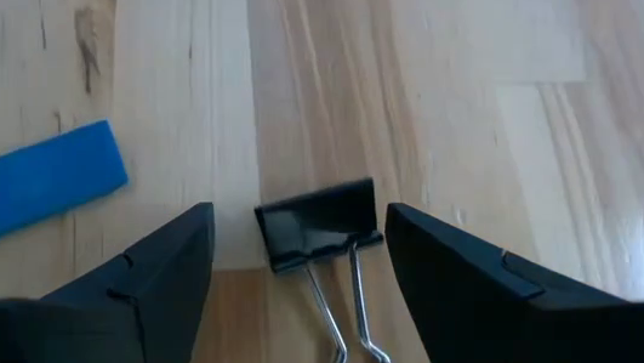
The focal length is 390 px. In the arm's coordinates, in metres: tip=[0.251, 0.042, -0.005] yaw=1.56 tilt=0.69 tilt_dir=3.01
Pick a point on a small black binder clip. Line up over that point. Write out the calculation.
Small black binder clip: at (318, 227)
Spot straight below the gripper: (305, 219)
Offset right in the picture ≈ 0.004 m
Offset up in the picture ≈ -0.002 m
Picture right, in the arm's axes = (cos(yaw), sin(yaw)) = (cos(1.56), sin(1.56)) = (0.011, 1.000)
Picture up, in the arm's axes = (-sin(yaw), cos(yaw)) = (-1.000, 0.011)
Move = offset right · picture right + offset up · picture up = 0.004 · (0.011, 1.000) + (-0.002) · (-1.000, 0.011) = (0.002, 0.004) m
Goal = tip + move = (0.251, 0.042) + (0.002, 0.004) = (0.253, 0.046) m
Distance to move = √(0.002² + 0.004²) = 0.004 m
Lined up before moving (within 0.02 m)? 0.004 < 0.02, so yes
